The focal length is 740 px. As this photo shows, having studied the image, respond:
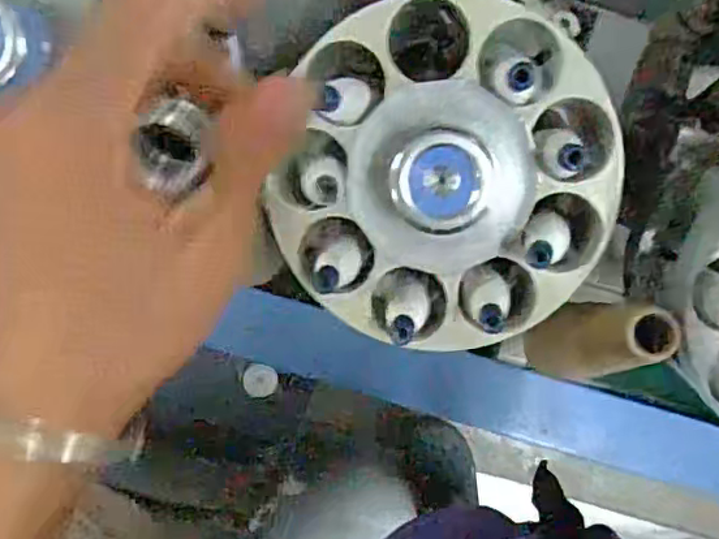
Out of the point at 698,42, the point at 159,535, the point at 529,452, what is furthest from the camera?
the point at 529,452

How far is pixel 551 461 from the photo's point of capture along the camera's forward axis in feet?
4.454

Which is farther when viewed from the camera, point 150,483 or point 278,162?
point 150,483

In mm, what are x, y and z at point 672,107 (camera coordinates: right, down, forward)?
(342, -177, 807)

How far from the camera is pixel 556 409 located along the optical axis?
3.531 feet

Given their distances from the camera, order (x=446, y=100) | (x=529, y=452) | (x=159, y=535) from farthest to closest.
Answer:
(x=529, y=452) > (x=159, y=535) > (x=446, y=100)

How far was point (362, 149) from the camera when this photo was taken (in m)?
0.536

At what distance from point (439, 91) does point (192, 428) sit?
0.708 metres

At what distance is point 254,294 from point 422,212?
642 millimetres

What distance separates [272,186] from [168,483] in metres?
0.630

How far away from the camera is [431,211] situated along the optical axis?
488 mm

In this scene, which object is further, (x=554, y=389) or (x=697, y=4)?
(x=554, y=389)

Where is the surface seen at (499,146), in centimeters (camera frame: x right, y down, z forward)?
(9.9, -8.6, 52.3)

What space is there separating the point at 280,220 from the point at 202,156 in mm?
341

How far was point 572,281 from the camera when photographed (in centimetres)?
53.7

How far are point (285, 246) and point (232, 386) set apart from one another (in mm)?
579

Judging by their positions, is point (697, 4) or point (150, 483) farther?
point (150, 483)

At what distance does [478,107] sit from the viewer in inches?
20.32

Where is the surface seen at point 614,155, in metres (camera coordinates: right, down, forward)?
(0.175, -0.078, 0.509)

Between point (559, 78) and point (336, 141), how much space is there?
16.1cm

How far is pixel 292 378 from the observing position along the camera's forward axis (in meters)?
1.126

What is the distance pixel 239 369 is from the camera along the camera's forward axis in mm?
1097

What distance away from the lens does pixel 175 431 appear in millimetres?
1043
